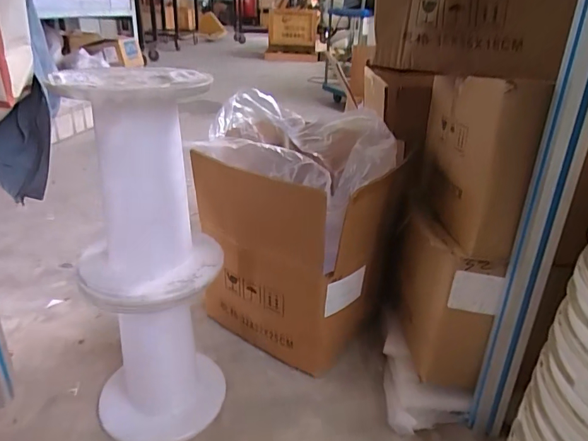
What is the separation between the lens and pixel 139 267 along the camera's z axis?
706mm

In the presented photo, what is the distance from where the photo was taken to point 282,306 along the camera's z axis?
0.844 metres

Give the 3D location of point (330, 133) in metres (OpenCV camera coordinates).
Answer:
(0.080, -0.193, 0.967)

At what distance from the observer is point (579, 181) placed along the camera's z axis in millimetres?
592

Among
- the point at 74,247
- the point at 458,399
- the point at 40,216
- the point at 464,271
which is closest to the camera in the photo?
the point at 464,271

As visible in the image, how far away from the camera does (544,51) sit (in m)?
0.620

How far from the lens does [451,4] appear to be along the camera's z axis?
69.1cm

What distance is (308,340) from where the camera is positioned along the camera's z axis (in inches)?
33.17

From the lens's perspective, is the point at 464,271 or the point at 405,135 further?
the point at 405,135

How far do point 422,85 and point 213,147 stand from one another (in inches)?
18.52

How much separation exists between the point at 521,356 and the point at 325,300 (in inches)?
13.15

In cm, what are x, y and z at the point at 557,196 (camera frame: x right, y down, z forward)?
(36.4, -3.3, 60.6)

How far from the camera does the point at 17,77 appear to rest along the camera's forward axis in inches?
23.88

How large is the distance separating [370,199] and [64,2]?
2.089m

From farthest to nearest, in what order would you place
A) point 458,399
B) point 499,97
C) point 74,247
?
point 74,247
point 458,399
point 499,97

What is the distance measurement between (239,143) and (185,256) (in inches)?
9.55

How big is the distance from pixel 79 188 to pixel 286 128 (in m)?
1.130

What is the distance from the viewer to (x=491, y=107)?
25.70 inches

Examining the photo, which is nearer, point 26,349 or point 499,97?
point 499,97

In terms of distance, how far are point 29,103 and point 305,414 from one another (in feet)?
2.343

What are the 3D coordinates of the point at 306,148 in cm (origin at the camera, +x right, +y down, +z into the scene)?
(3.0, -17.0, 103.3)

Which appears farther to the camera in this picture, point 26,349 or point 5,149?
point 26,349

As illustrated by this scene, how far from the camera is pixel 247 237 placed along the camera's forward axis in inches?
32.52
